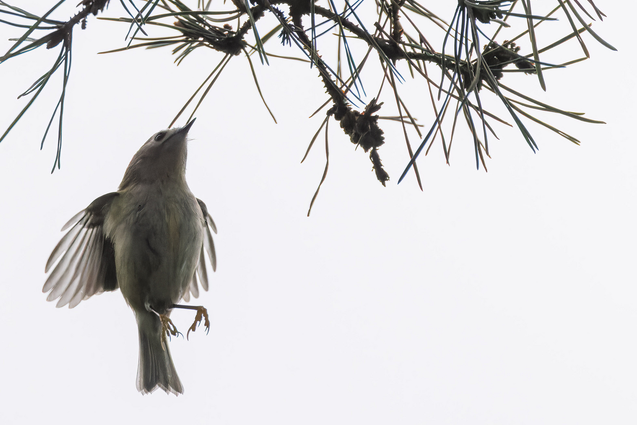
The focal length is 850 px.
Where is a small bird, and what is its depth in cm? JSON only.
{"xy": [141, 252], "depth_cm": 25.6}
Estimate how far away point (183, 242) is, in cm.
25.7
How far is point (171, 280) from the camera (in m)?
0.258
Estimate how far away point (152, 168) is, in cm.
27.6
